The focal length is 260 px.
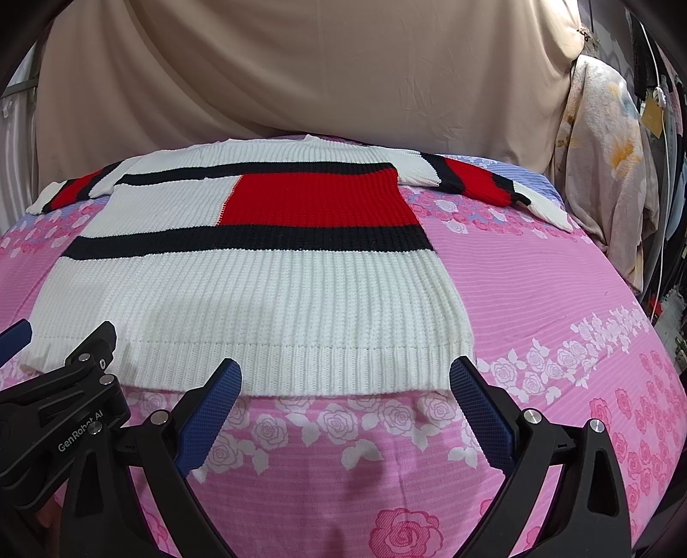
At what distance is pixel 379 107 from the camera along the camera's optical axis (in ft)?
1.583

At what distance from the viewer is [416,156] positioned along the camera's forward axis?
403mm

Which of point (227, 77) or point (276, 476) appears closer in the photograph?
point (276, 476)

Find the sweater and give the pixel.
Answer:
(258,279)

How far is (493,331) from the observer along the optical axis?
19.3 cm

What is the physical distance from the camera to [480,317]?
0.201 metres

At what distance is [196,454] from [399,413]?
116 millimetres

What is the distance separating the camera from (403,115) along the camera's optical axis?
49.8 cm

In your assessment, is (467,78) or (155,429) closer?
(155,429)

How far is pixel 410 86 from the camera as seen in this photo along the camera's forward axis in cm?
44.3

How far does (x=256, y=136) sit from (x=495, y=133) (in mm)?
597

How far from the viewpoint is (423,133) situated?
0.530 metres

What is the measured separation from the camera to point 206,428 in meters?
0.072

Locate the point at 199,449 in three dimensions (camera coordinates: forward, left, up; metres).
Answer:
(0.064, 0.047, -0.052)

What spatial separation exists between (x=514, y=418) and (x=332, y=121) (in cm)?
60.3

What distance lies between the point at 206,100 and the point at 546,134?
887mm

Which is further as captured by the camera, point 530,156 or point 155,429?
point 530,156

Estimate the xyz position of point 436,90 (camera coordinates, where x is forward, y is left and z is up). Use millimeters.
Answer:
(447, -206, 448)
